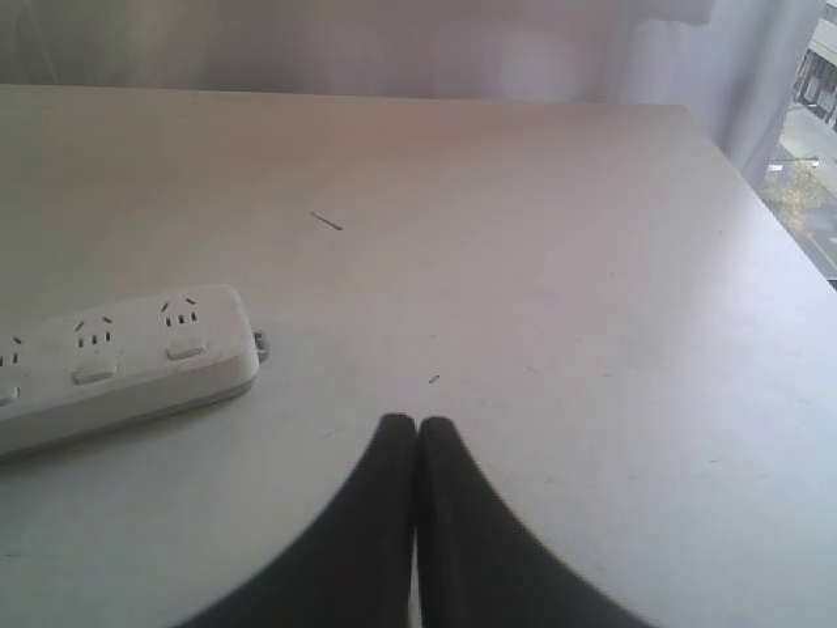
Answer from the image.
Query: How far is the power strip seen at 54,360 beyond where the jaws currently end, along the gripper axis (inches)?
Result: Approx. 6.6 in.
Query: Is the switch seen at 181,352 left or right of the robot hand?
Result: Left.
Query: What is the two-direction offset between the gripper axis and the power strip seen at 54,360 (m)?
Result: 0.163 m left, then 0.065 m down.
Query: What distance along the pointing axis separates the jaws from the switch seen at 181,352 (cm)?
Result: Approx. 17.1 cm.
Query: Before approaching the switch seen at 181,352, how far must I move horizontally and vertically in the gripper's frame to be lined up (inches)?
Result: 4.2 in left, then 2.5 in down.
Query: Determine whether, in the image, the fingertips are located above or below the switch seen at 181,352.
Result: Below.
